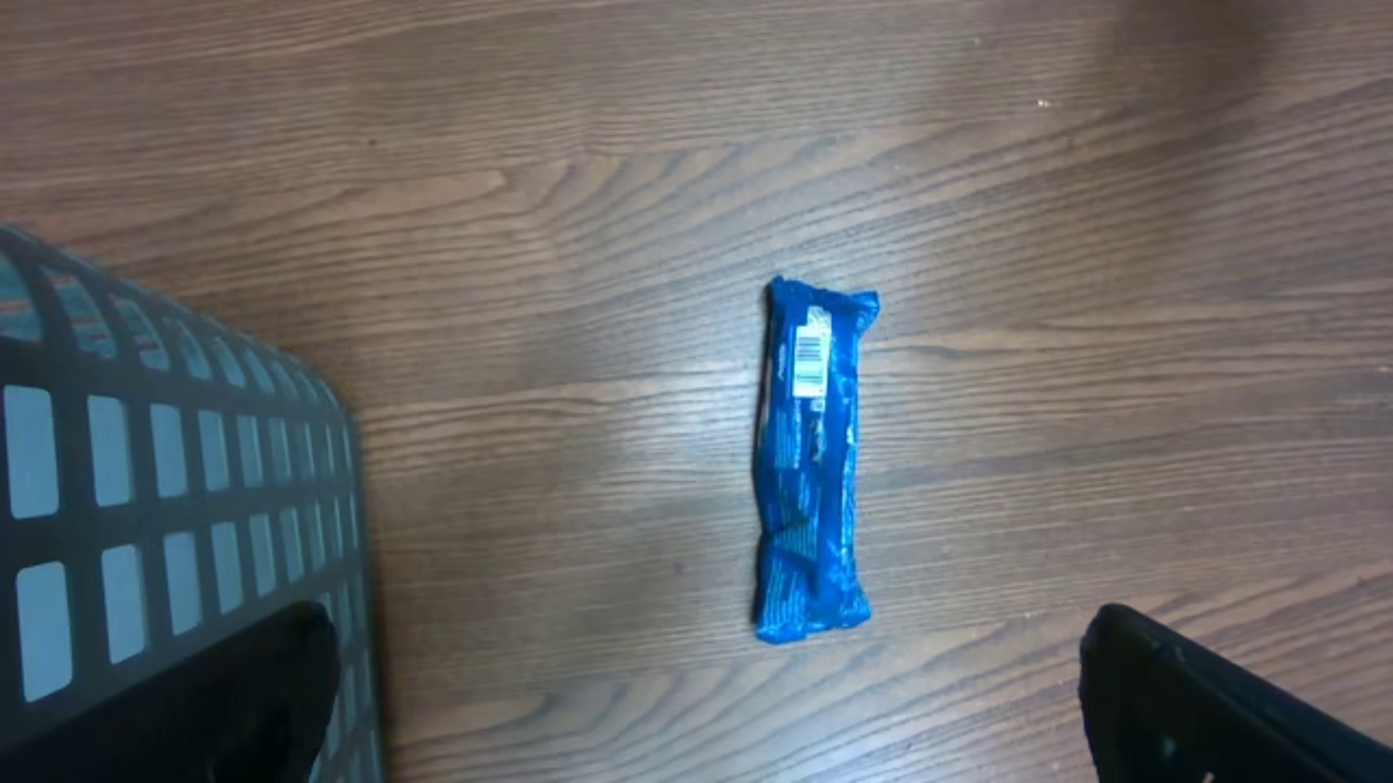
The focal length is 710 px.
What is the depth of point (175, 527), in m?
0.19
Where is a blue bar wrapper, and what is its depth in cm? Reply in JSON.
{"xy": [810, 599], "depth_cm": 36.7}
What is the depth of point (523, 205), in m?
0.39
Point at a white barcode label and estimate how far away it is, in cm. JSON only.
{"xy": [810, 336], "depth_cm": 36.9}
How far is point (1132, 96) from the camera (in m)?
0.42
